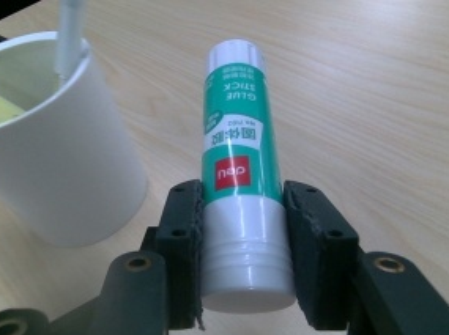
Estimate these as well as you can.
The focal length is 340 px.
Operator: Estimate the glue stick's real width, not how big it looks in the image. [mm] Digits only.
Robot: 23
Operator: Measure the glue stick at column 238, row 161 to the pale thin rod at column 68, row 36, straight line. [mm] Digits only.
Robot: 110
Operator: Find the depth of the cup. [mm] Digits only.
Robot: 158
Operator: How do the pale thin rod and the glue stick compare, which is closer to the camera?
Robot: glue stick
